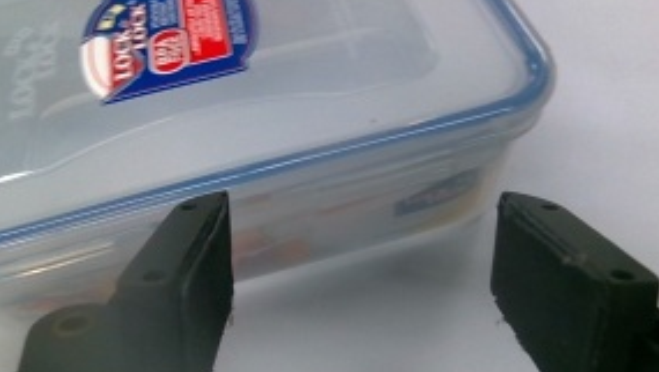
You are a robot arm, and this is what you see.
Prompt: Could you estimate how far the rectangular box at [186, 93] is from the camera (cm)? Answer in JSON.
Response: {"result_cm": 14}

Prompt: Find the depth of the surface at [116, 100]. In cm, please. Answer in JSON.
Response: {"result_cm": 14}

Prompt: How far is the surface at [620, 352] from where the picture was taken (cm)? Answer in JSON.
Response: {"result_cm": 7}

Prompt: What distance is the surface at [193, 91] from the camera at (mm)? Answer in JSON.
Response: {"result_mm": 141}

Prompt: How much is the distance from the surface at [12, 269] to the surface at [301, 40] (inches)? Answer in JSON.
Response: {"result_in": 4}

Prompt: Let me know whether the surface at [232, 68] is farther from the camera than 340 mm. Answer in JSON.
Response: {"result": false}

